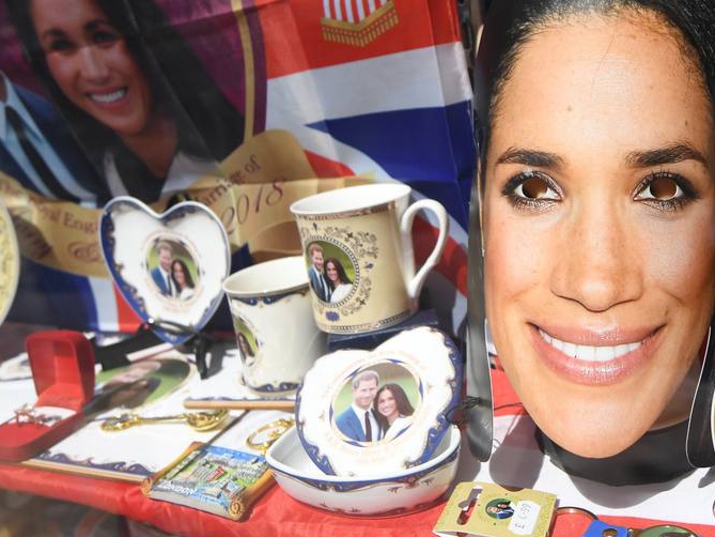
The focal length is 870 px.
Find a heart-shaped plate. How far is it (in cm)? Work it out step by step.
Location: (379, 404)
Edge pixels: (304, 447), (461, 357)
Apparent size = √((461 − 304)² + (447 − 357)²) = 181 px
True size ≈ 9.8 cm
Depth = focal length × true size / apparent size = 870 × 9.8 / 181 = 47.1 cm
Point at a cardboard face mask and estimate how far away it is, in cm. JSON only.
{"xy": [604, 180], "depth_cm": 40.3}
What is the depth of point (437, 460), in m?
0.43
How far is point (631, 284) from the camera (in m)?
0.40
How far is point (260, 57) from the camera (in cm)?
63.5
